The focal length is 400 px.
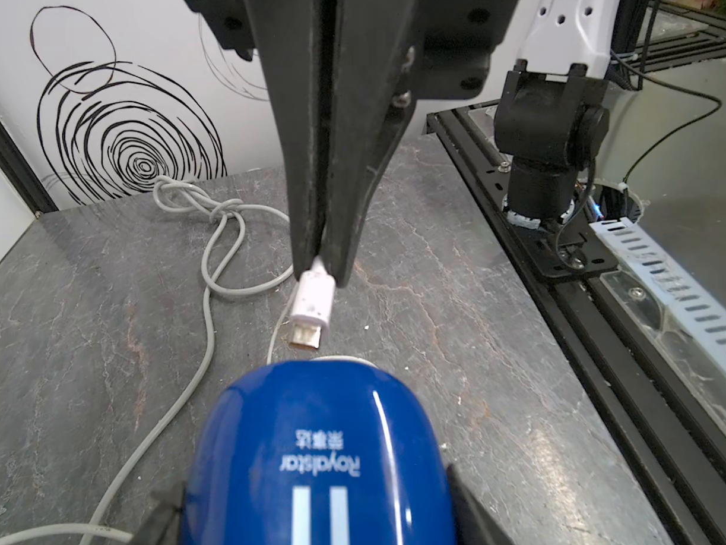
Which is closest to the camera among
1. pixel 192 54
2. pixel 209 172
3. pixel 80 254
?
pixel 80 254

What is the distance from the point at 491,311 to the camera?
0.388 meters

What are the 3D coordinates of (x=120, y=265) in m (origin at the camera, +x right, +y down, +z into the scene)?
(-0.337, -0.008, 0.514)

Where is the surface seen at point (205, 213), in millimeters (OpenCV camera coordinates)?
(-230, -80, 554)

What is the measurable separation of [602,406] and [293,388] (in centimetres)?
30.8

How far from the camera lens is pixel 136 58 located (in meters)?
0.588

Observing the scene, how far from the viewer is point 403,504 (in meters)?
0.073

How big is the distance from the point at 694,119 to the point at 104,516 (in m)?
0.784

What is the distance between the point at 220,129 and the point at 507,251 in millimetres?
505

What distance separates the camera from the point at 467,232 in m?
0.474

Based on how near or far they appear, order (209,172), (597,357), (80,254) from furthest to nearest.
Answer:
(209,172), (80,254), (597,357)

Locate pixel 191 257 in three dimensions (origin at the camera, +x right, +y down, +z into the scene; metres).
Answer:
(-0.231, -0.019, 0.509)

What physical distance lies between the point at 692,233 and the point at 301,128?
0.461 m

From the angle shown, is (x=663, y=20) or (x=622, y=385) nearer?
(x=622, y=385)

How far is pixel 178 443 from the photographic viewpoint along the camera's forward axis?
32.3 cm

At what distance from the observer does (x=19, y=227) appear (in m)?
0.641

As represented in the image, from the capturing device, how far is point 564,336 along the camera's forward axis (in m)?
0.361

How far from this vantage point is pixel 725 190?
0.468 metres

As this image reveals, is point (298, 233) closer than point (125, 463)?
Yes

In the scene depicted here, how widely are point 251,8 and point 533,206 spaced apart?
1.281 feet

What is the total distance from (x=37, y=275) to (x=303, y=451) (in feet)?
2.102

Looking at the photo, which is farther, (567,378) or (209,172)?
(209,172)

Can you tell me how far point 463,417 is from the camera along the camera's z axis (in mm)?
318
